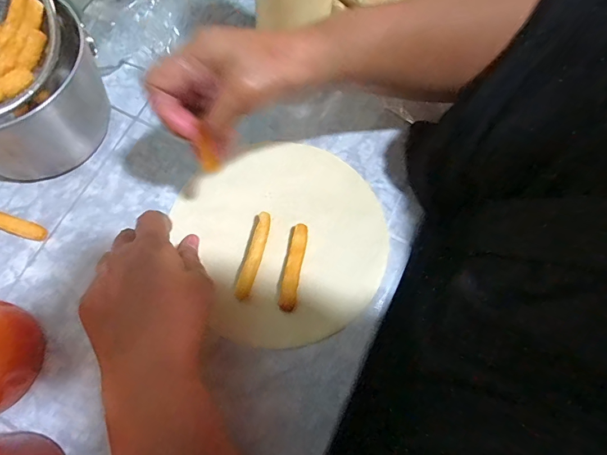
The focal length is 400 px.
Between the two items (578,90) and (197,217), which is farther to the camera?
(197,217)

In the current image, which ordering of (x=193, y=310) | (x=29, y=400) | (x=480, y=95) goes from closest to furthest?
(x=193, y=310), (x=29, y=400), (x=480, y=95)

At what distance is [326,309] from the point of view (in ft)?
1.065

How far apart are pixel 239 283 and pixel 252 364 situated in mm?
64

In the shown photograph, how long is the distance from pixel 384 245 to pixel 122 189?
0.241 m

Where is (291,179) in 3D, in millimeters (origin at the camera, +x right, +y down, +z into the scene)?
(-12, -43, 365)

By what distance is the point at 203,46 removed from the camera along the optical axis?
234 mm

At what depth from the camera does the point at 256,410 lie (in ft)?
0.944

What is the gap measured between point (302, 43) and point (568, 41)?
0.592ft

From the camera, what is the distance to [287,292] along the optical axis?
31.8 centimetres

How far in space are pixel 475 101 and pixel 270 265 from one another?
21.6 cm

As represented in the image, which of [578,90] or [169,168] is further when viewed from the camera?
[169,168]

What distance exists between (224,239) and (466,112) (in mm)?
230

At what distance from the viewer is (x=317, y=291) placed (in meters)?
0.330

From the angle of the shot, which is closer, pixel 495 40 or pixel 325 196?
pixel 495 40

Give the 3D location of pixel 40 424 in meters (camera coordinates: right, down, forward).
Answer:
(-0.198, 0.149, 0.279)

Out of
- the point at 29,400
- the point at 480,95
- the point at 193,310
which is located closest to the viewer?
the point at 193,310

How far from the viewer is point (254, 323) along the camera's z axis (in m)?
0.315

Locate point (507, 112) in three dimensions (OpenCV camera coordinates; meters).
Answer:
(0.157, -0.089, 0.325)

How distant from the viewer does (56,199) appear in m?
0.346

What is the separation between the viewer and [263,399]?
0.960 ft

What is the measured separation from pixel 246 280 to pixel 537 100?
0.257 m

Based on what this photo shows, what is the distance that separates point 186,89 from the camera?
0.245 m
